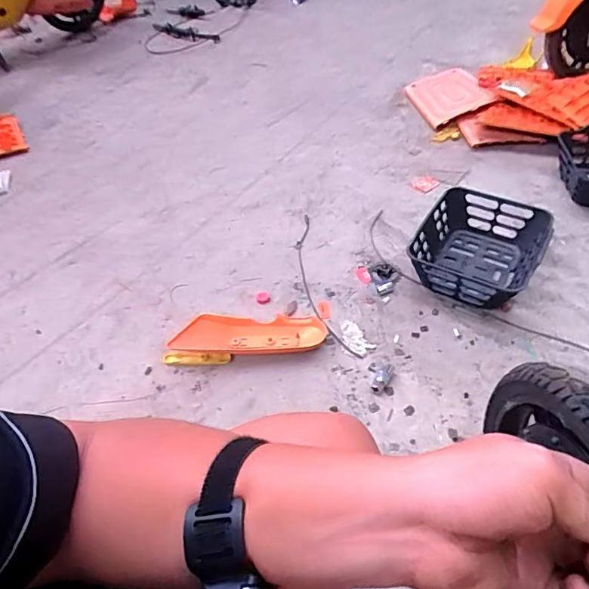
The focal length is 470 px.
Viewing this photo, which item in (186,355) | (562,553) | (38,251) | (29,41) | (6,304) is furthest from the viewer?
(29,41)

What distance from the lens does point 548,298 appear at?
116.6 centimetres

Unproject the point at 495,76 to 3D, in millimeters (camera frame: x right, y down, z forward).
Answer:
(869, -941, 2022)

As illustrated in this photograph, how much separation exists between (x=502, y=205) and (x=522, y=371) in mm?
764

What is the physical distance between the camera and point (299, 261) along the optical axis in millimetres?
1283

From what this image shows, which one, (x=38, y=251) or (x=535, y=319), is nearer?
(x=535, y=319)

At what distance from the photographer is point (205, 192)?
151.2 cm

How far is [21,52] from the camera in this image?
81.21 inches

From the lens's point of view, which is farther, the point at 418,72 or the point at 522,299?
the point at 418,72

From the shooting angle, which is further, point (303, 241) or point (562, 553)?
point (303, 241)

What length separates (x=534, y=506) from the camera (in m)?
0.216

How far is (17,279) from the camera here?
127.0 centimetres

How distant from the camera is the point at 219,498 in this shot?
0.271 metres

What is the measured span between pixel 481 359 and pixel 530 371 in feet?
1.407

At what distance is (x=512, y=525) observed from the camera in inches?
8.52

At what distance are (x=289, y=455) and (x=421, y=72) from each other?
2350mm

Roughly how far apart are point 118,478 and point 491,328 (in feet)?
3.255

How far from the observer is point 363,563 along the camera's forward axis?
0.781 ft

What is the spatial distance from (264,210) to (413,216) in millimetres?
452

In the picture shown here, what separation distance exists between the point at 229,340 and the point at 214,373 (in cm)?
8.1

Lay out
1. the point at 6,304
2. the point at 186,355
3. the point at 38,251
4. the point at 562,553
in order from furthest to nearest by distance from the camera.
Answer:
the point at 38,251 → the point at 6,304 → the point at 186,355 → the point at 562,553

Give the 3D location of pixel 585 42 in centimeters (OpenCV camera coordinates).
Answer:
(117.6, -101.8, 188.9)

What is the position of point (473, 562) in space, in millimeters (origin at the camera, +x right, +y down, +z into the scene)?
(85, 128, 224)
